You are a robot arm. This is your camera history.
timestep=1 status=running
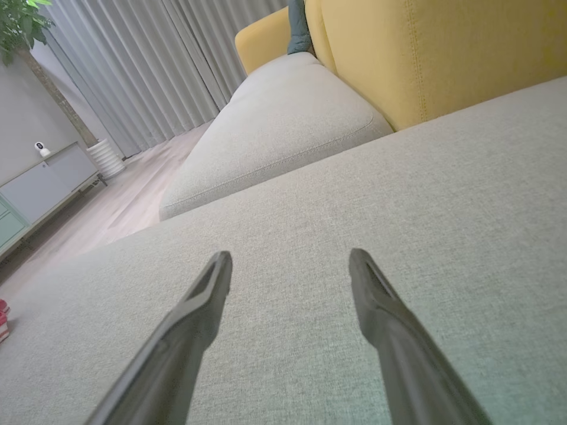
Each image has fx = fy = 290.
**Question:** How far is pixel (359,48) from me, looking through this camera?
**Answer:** around 721 millimeters

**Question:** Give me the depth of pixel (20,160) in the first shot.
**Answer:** around 2518 millimeters

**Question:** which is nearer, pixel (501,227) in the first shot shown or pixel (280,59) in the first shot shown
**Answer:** pixel (501,227) in the first shot shown

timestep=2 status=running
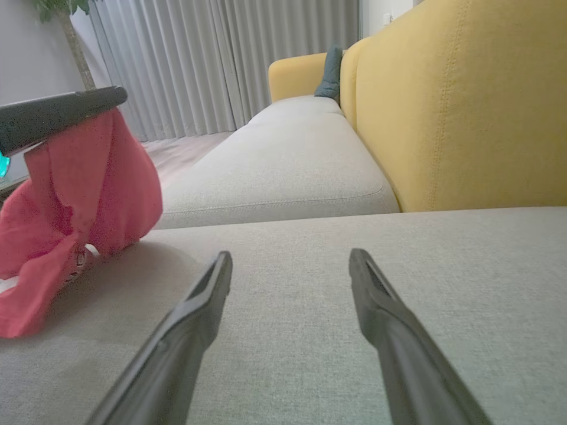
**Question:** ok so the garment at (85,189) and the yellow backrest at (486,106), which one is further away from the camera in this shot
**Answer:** the yellow backrest

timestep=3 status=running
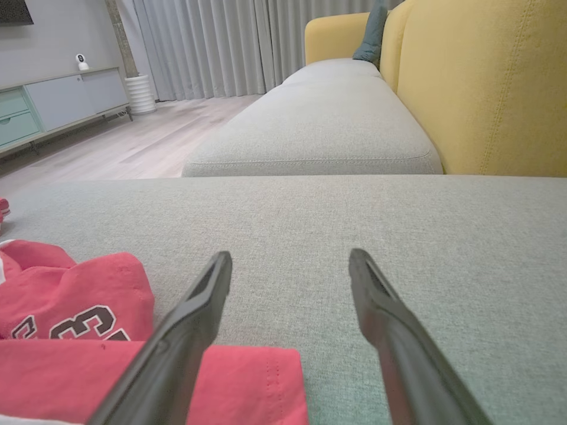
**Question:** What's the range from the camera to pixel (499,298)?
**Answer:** around 180 millimeters

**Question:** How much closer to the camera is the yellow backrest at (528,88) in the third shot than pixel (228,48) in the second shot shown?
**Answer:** 3009 millimeters

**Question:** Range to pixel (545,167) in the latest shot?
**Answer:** around 437 millimeters

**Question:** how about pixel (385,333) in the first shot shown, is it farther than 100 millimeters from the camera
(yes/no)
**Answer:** no

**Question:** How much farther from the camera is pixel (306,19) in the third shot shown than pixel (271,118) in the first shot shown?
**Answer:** 2509 millimeters

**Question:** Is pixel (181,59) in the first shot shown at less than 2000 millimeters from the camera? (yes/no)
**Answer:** no

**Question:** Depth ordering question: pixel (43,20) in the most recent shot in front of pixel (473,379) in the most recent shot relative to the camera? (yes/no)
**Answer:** no

